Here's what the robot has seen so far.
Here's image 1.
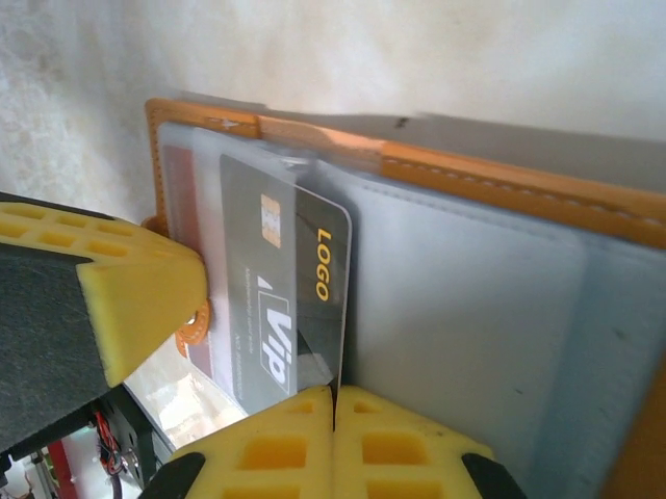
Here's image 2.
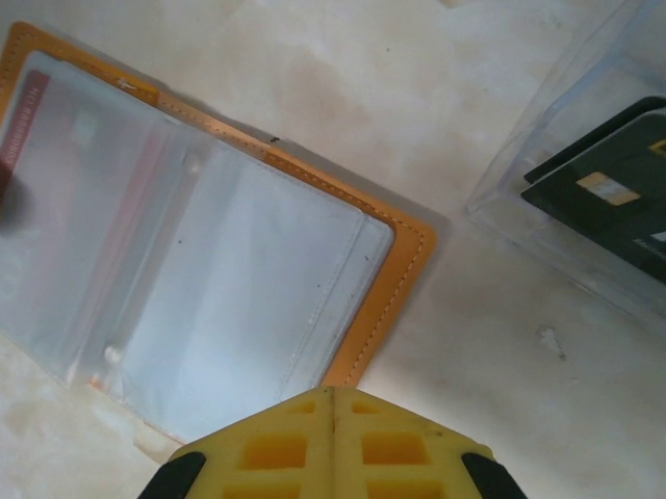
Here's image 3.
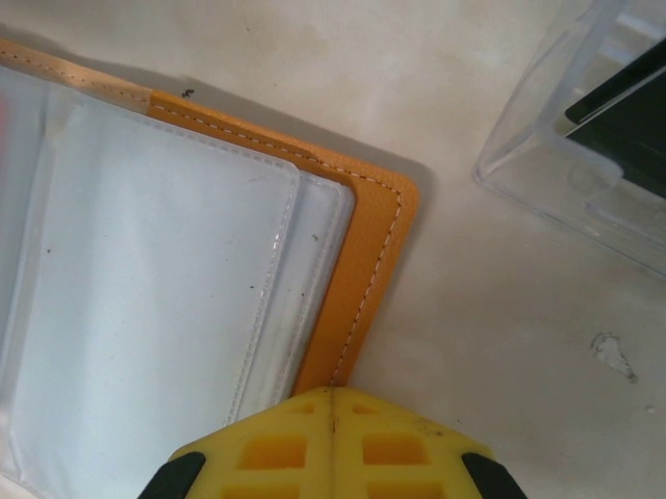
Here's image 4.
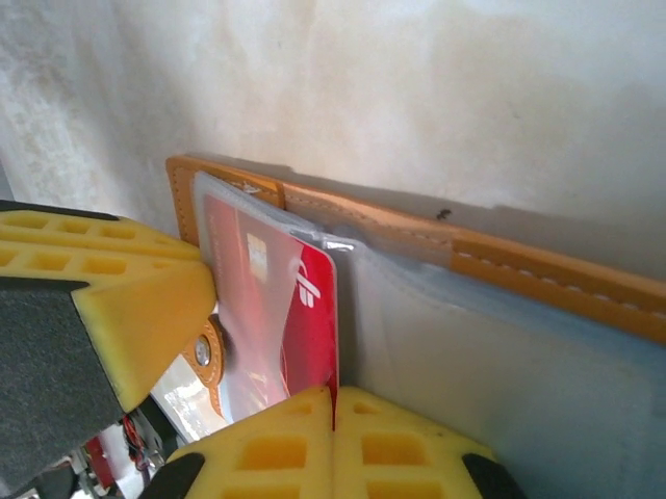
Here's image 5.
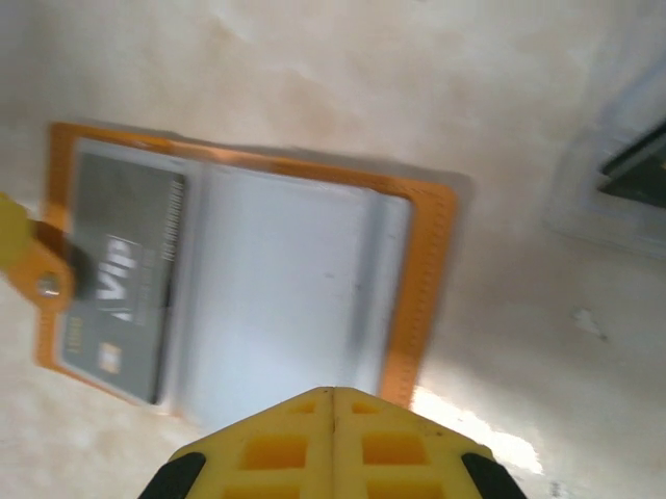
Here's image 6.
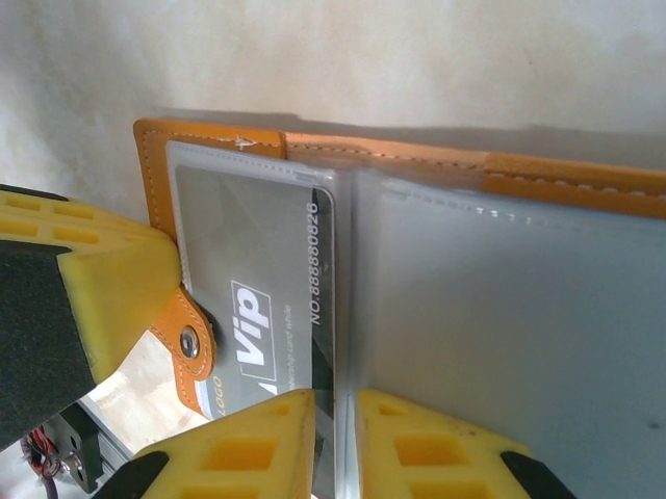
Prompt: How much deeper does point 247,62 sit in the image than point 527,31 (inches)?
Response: 1.2

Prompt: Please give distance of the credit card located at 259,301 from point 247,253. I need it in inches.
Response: 0.5

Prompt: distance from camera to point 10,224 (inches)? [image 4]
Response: 4.4

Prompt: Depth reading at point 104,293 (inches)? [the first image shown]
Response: 3.9

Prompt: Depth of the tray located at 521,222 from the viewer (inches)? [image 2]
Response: 4.8

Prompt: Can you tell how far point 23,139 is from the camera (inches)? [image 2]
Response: 5.4

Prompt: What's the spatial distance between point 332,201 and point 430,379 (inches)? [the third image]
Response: 1.8

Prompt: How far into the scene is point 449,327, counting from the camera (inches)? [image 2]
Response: 5.1

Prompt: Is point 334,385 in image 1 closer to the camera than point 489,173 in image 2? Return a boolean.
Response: true

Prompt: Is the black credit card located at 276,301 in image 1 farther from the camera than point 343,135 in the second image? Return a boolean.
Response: false

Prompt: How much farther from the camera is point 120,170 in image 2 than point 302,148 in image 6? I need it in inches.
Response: 1.6

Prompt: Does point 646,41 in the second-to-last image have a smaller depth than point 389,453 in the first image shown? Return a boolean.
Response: false

